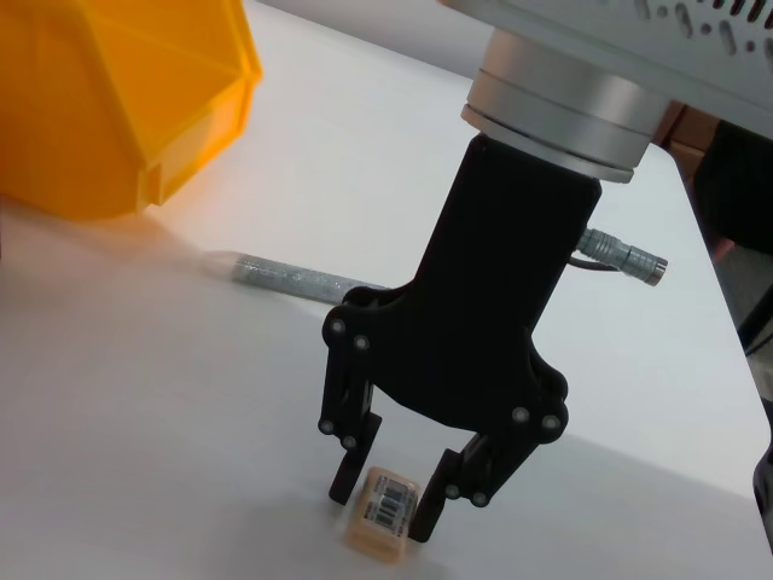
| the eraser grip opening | 22 mm. |
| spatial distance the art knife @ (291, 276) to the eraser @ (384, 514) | 141 mm. |
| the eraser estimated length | 34 mm. |
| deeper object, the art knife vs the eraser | The art knife. |
